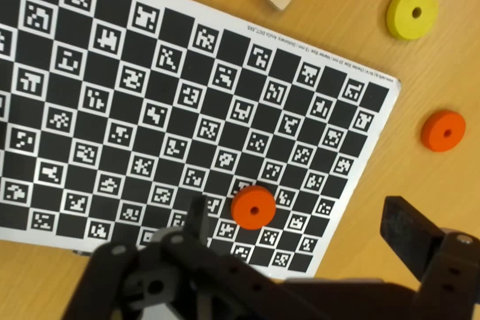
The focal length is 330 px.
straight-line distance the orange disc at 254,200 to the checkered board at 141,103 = 11 centimeters
